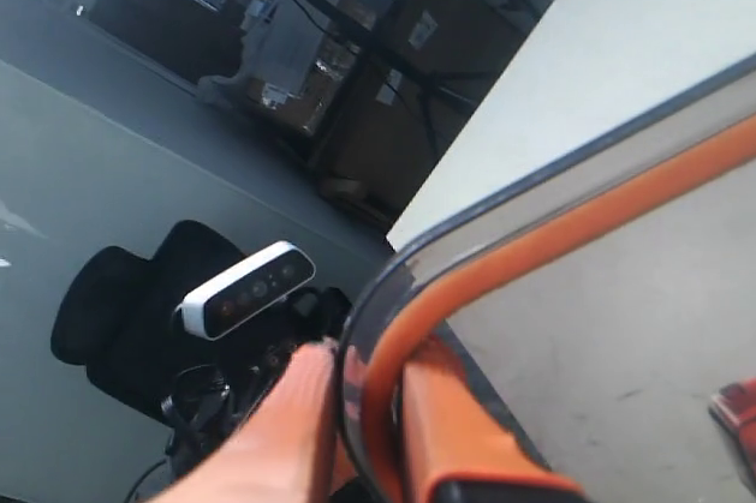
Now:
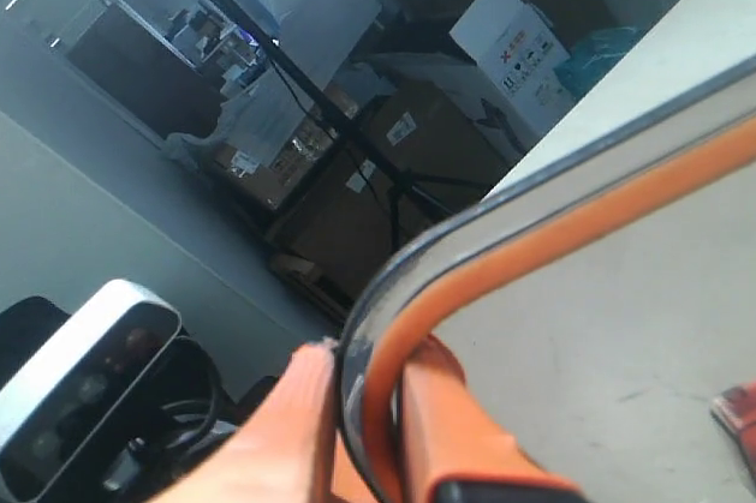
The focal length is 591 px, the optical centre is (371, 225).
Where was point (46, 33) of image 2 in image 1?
[68, 1]
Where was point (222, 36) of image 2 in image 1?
out of view
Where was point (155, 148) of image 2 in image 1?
[190, 95]
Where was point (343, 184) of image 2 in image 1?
[373, 99]
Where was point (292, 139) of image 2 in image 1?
[316, 62]
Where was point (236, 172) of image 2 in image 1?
[268, 104]
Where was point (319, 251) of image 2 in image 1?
[361, 168]
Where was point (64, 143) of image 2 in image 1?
[104, 103]
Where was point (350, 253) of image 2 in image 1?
[391, 165]
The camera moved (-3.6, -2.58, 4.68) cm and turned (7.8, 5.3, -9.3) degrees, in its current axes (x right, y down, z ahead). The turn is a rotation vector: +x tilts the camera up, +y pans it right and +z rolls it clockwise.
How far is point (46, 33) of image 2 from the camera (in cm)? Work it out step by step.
In image 1: (68, 1)
Lens distortion: small
With the camera's turn undone = (68, 1) rotated by (-7.8, -5.3, 9.3) degrees = (47, 31)
Disparity in y = 31 - 33 = -2 px, too small to triangulate
Estimated depth ≈ 236.1 cm
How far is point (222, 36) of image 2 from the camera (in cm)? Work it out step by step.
In image 1: out of view, so can't triangulate
Estimated depth ≈ 257.8 cm
